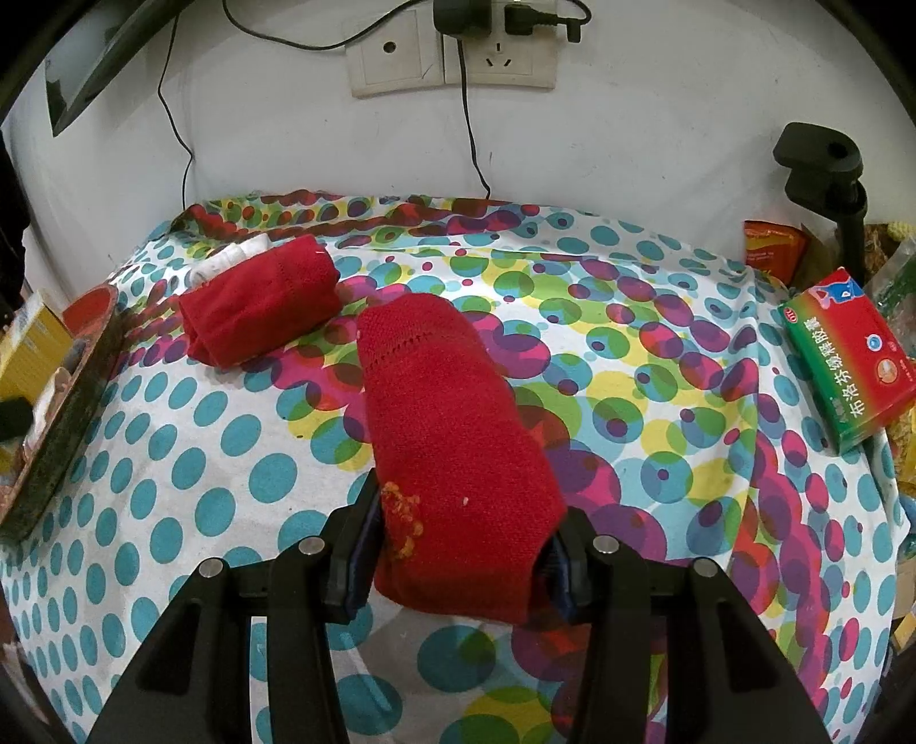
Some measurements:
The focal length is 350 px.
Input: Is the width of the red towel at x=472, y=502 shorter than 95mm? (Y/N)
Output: Y
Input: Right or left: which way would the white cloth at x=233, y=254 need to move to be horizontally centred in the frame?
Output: Right
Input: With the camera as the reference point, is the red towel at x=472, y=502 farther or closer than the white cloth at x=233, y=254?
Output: Closer
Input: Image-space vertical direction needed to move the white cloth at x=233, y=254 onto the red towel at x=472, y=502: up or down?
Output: Down
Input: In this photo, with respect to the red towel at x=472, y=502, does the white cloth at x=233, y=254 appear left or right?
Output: Left
